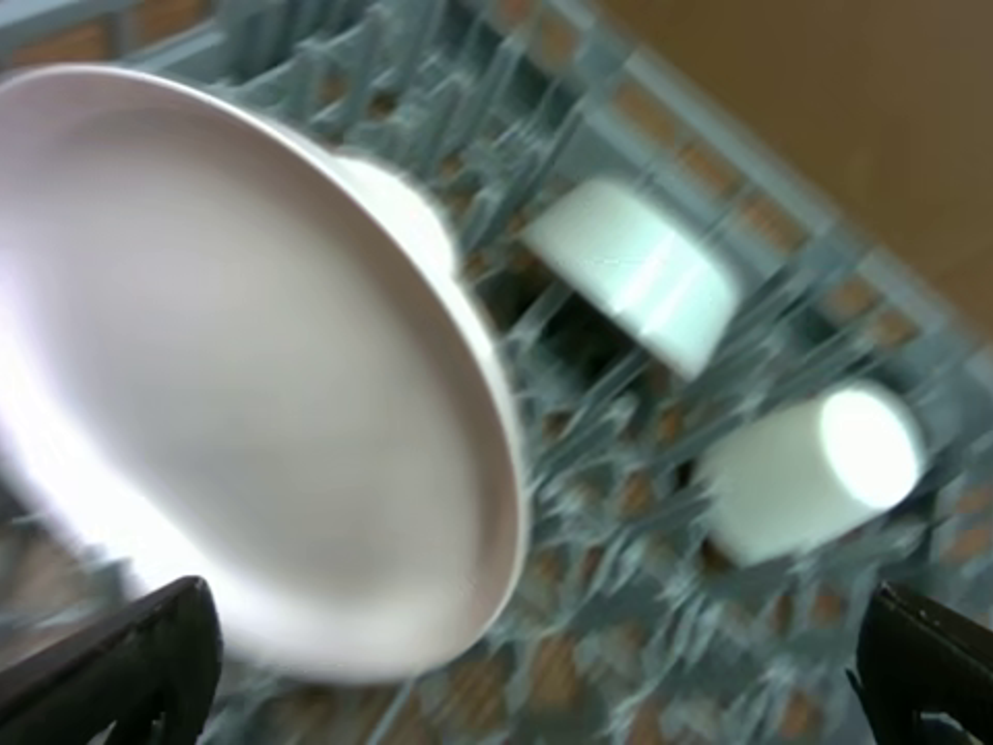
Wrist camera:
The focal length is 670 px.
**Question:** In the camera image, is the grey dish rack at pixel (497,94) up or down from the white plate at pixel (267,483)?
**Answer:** up

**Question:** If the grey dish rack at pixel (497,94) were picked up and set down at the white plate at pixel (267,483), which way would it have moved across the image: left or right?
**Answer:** left

